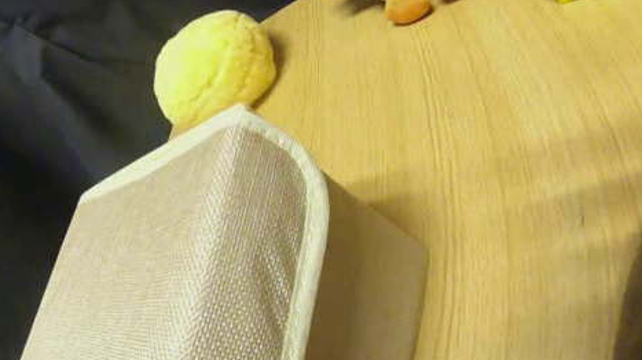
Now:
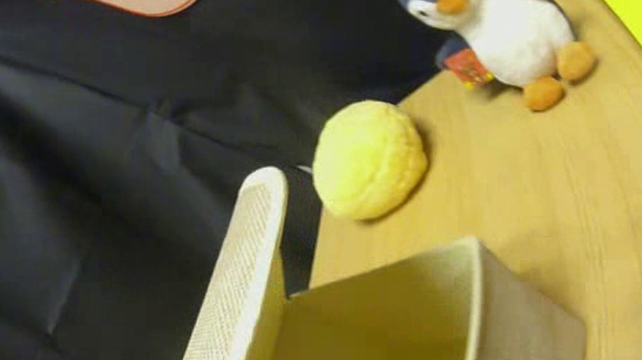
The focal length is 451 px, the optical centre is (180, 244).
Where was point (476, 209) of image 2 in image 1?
[318, 120]
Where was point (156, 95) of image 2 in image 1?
[23, 10]
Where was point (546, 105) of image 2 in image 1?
[410, 18]
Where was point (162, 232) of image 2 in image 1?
[12, 143]
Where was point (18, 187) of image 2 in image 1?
out of view
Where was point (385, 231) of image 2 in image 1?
hidden
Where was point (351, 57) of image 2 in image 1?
out of view
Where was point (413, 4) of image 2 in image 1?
out of view
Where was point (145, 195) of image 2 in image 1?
out of view
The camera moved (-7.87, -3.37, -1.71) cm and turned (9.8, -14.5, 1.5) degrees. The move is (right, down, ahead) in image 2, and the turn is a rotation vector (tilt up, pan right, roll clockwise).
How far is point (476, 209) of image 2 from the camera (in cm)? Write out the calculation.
Match in image 1: (318, 120)
Lens distortion: too large to triangulate
Depth by eye ≈ 40.7 cm
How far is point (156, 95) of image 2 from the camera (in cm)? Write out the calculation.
Match in image 1: (23, 10)
Lens distortion: too large to triangulate
Depth by eye ≈ 97.8 cm
